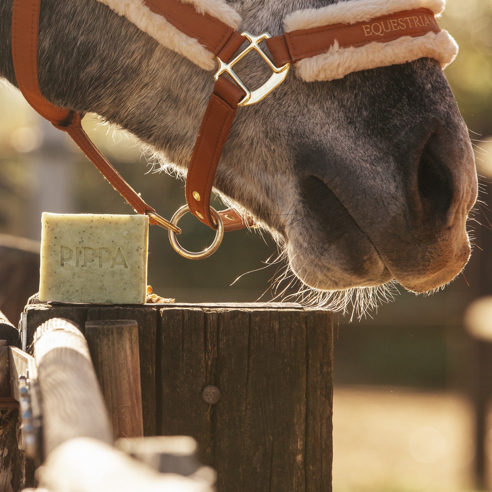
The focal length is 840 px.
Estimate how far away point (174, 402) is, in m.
0.648
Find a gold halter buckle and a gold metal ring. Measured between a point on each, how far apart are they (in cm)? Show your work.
Gold halter buckle: at (267, 85), depth: about 71.6 cm
Gold metal ring: at (205, 251), depth: about 74.1 cm
Difference across the image: about 15.1 cm
Depth difference = 74.1 - 71.6 = 2.5 cm
Straight-line distance = sqrt(difference across the image^2 + depth difference^2) = sqrt(15.1^2 + 2.5^2) = 15.3 cm
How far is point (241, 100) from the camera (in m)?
0.720
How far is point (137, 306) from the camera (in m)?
0.665
